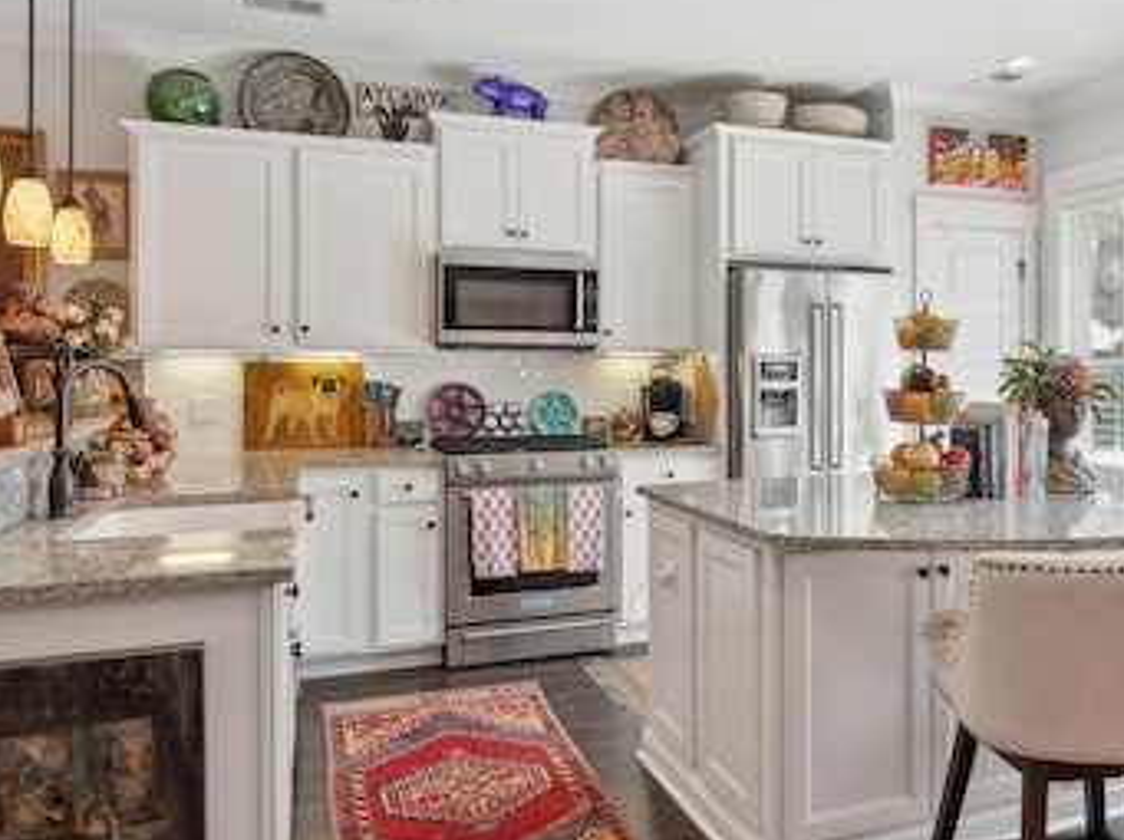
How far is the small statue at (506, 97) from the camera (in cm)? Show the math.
Edge pixels: (472, 88), (548, 111)
Actual span ≈ 37.9 cm
Apparent span = √((548 − 472)² + (111 − 88)²) = 79 px
Focal length ≈ 990 px
Depth = focal length × actual span ÷ apparent span = 990 × 37.9 ÷ 79 = 474.9 cm
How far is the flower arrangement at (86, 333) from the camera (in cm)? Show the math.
Edge pixels: (54, 321), (127, 321)
Actual span ≈ 23.5 cm
Apparent span = 127 − 54 = 73 px
Depth = focal length × actual span ÷ apparent span = 990 × 23.5 ÷ 73 = 318.7 cm
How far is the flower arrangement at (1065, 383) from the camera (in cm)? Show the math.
Edge pixels: (1001, 369), (1115, 396)
Actual span ≈ 36.5 cm
Apparent span = √((1115 − 1001)² + (396 − 369)²) = 117 px
Depth = focal length × actual span ÷ apparent span = 990 × 36.5 ÷ 117 = 308.8 cm
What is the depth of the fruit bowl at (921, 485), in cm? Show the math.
Edge pixels: (875, 482), (969, 482)
Actual span ≈ 27.4 cm
Apparent span = 969 − 875 = 94 px
Depth = focal length × actual span ÷ apparent span = 990 × 27.4 ÷ 94 = 288.6 cm
